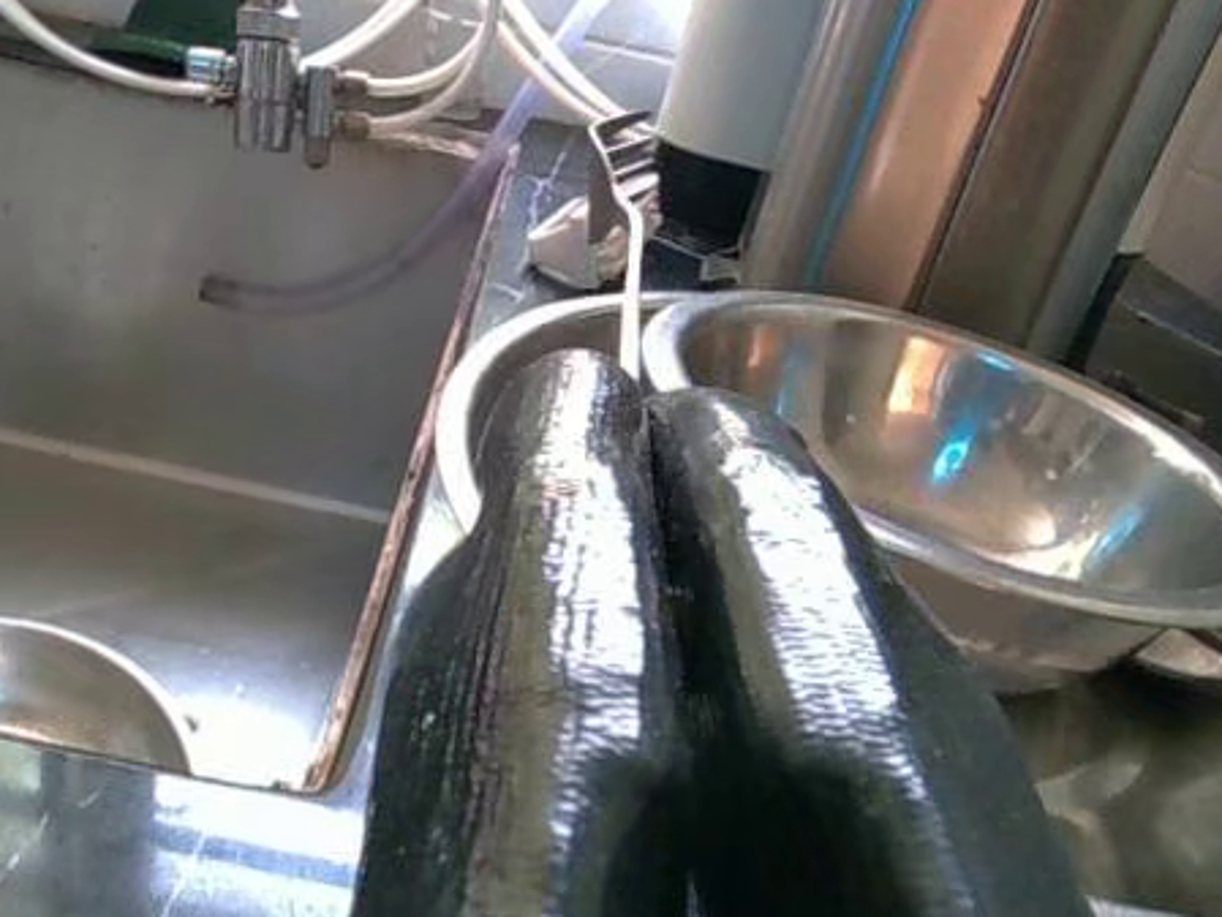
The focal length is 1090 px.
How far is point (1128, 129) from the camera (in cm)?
31.4
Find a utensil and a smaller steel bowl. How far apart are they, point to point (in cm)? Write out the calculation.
Utensil: at (1062, 531), depth ≈ 22.4 cm
Smaller steel bowl: at (23, 681), depth ≈ 42.5 cm
Offset across the image ≈ 31.7 cm
Depth offset = 42.5 - 22.4 = 20.1 cm
Straight-line distance = √(offset across the image² + depth offset²) = √(31.7² + 20.1²) = 37.5 cm
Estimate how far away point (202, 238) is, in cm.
56.7
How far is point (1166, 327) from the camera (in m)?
0.452
